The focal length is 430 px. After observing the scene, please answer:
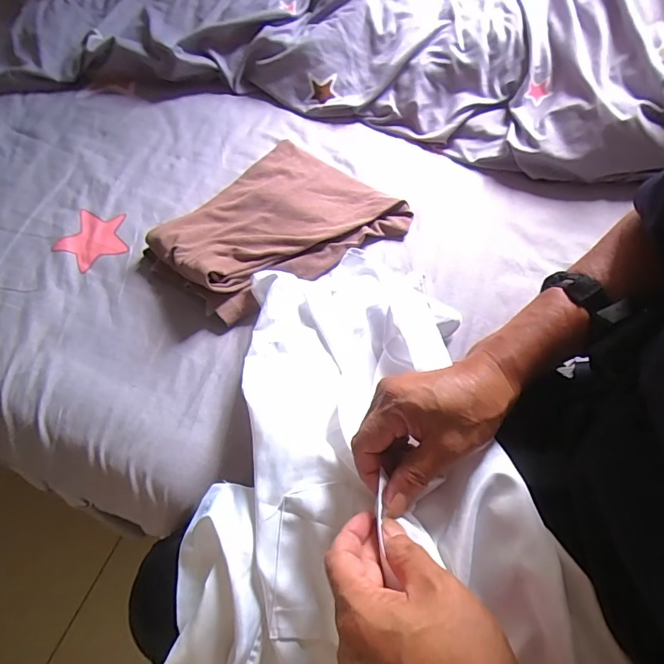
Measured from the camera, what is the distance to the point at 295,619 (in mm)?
333

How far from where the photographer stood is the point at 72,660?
0.807 metres

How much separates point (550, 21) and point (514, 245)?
0.419 metres

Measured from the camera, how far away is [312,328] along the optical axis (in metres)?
0.535

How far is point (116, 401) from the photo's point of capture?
1.726ft

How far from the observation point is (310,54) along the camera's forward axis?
0.770 m

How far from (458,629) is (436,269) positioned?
457mm

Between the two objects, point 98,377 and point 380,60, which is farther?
point 380,60

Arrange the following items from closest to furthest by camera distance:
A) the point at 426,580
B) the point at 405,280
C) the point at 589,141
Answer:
the point at 426,580 < the point at 405,280 < the point at 589,141

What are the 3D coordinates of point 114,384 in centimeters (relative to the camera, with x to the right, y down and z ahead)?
(-27.0, 6.6, 53.9)

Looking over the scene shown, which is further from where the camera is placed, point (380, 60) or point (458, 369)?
point (380, 60)

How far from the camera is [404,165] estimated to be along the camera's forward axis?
74.4 centimetres

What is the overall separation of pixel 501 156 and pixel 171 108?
0.599 meters

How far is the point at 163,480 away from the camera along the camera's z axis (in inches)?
19.09

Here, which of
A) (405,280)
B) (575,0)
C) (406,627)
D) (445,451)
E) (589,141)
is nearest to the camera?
(406,627)

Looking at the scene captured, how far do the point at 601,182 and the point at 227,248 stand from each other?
571 mm

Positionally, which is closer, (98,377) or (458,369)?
(458,369)

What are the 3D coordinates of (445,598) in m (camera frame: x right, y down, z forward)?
(0.062, 0.145, 0.236)

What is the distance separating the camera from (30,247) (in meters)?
0.656

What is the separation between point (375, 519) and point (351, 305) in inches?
11.84

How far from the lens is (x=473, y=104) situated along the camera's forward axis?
720 millimetres

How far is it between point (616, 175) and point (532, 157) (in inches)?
5.05

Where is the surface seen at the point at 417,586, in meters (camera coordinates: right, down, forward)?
(0.049, 0.146, 0.249)
